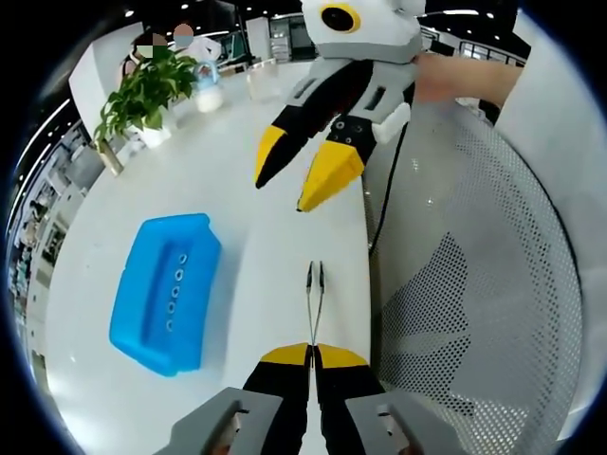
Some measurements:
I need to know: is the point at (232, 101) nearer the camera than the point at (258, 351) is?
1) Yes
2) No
2
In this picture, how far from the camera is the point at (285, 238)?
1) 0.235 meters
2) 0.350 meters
1
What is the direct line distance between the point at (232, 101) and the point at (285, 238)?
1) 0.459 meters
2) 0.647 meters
2
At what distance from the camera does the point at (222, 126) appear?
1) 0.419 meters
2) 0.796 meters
1
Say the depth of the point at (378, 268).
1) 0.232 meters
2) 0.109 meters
1
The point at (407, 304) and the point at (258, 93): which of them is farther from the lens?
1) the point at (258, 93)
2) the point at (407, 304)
1
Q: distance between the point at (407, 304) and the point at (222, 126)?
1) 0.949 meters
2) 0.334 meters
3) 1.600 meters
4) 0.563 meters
4
